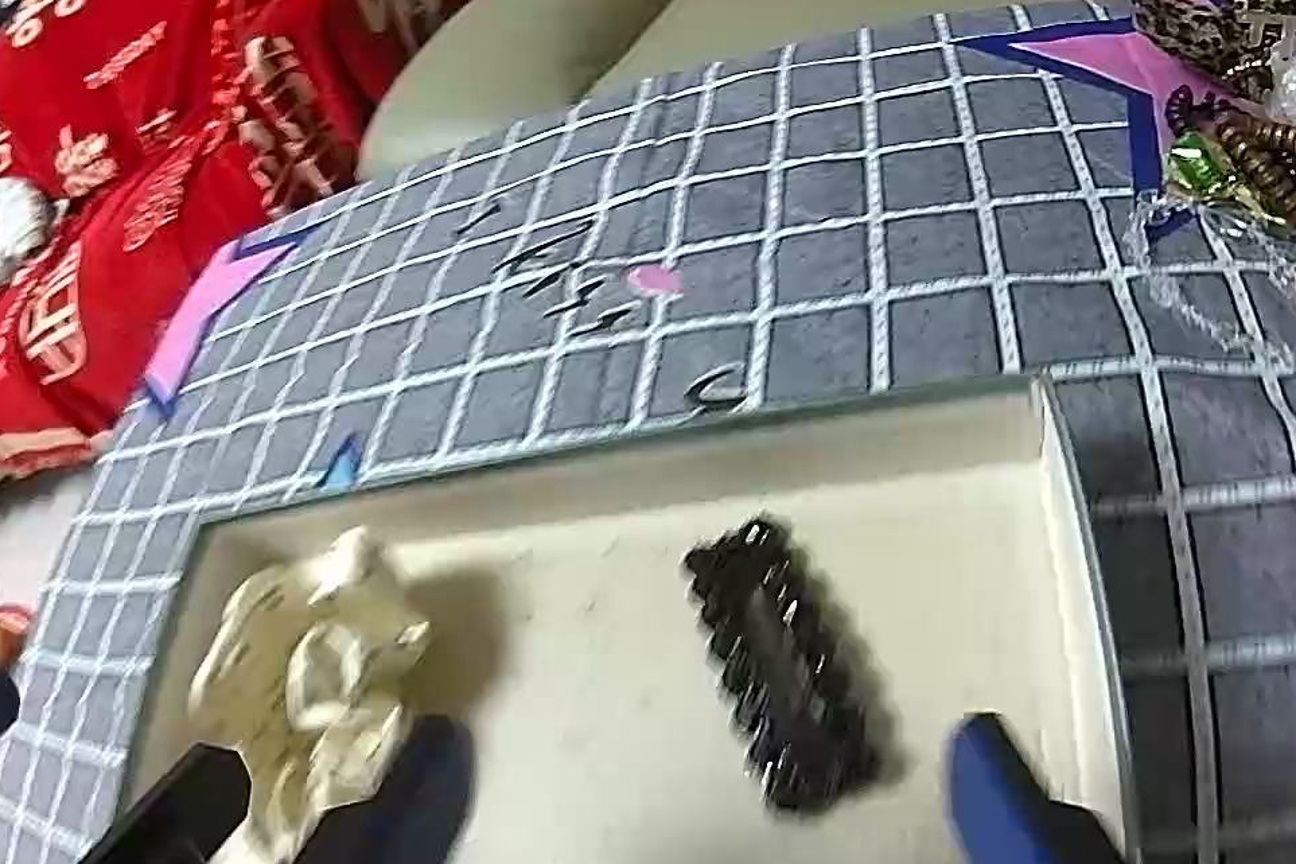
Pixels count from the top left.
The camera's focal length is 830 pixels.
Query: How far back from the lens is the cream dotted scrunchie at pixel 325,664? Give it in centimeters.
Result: Maybe 21.0 cm.
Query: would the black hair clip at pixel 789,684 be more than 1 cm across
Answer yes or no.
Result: Yes.
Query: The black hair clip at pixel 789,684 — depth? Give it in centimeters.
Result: About 19.2 cm.
